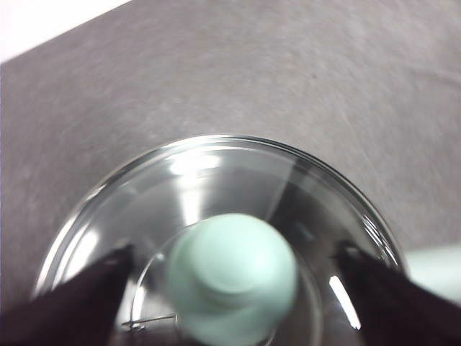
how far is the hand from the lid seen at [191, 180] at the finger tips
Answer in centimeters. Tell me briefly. 6.4 centimeters.
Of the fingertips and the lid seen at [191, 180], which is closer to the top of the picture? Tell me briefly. The lid seen at [191, 180] is closer to the top edge than the fingertips.
